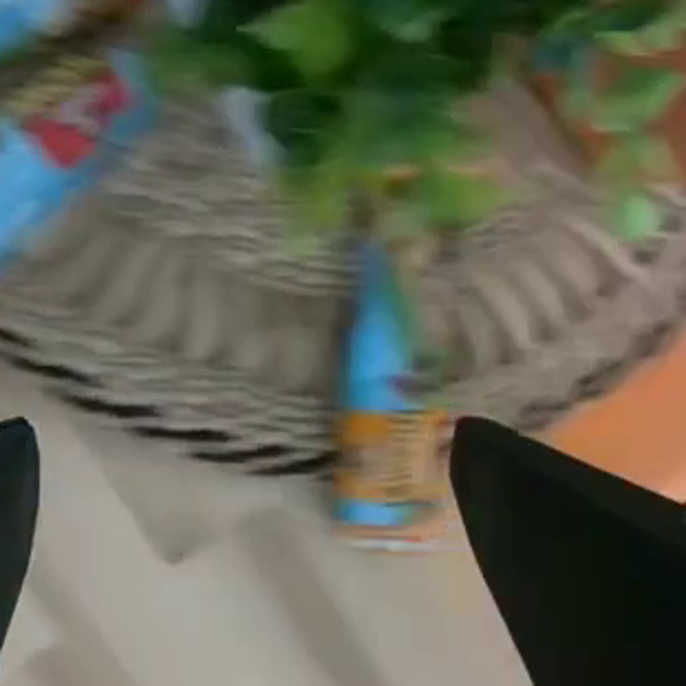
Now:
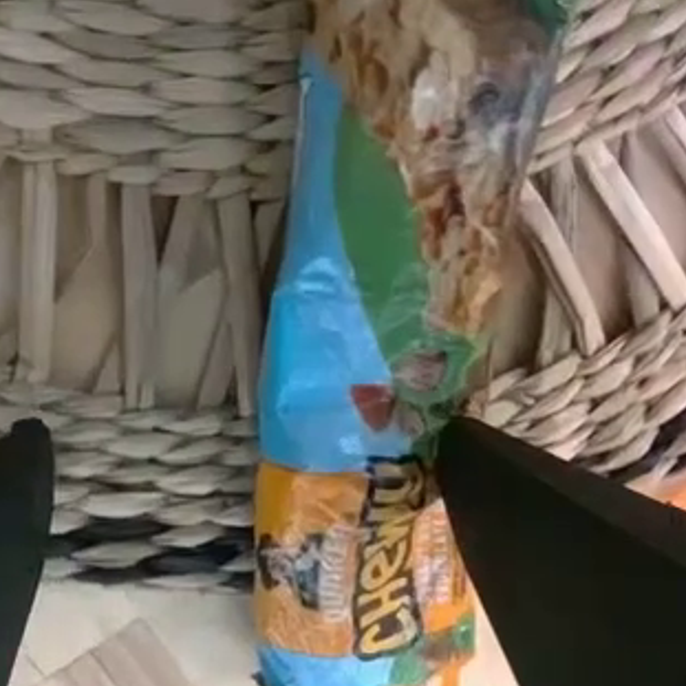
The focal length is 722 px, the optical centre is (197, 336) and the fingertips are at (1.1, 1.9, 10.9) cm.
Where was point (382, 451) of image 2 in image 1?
[398, 407]
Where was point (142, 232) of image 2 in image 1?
[285, 310]
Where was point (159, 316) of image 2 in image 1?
[293, 346]
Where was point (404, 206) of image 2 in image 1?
[408, 303]
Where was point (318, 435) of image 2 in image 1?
[371, 398]
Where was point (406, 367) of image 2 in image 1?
[411, 368]
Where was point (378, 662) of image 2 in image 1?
[391, 508]
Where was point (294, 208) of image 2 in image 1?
[361, 302]
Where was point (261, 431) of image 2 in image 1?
[344, 399]
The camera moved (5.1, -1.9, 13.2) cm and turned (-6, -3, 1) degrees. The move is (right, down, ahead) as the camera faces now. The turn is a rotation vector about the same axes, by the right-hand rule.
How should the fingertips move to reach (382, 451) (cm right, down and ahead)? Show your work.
Match in image 1: (398, 407)
Lens distortion: small
Corrected for the turn = (398, 407) rotated by (6, 3, -1) degrees = (439, 328)
Disparity in y = 328 - 451 = -123 px
Pixels from centre = 328 - 336 = -8 px
Depth = (focal length × move down - pixels from centre × move ahead) / disparity = (722 × (-1.9) - (-8) × 13.2) / (-123) = (-1371.8 - (-105.6)) / (-123) = -1266.2 / (-123) = 10.3 cm
Right of the camera = (x - centre x) × depth / focal length = (382 - 197) × 10.3 / 722 = 2.6 cm
Down from the camera = (y - centre y) × depth / focal length = (451 - 336) × 10.3 / 722 = 1.6 cm
Offset = (right, down, depth) - fingertips = (2.6, 1.6, 10.3) - (1.1, 1.9, 10.9) = (1.5, -0.3, -0.6) cm
Between the fingers? yes
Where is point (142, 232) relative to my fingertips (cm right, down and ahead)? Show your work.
Match in image 1: (285, 310)
Lens distortion: small
Corrected for the turn = (285, 310) rotated by (6, 3, -1) degrees = (324, 231)
Disparity in x = 324 - 142 = 182 px
Pixels from centre = 324 - 197 = 127 px
Depth = (focal length × move right - pixels from centre × move ahead) / disparity = (722 × 5.1 - 127 × 13.2) / 182 = (3682.2 - 1676.4) / 182 = 2005.8 / 182 = 11.0 cm
Right of the camera = (x - centre x) × depth / focal length = (142 - 197) × 11.0 / 722 = -0.8 cm
Down from the camera = (y - centre y) × depth / focal length = (232 - 336) × 11.0 / 722 = -1.6 cm
Offset = (right, down, depth) - fingertips = (-0.8, -1.6, 11.0) - (1.1, 1.9, 10.9) = (-1.9, -3.5, 0.1) cm
Between the fingers? no
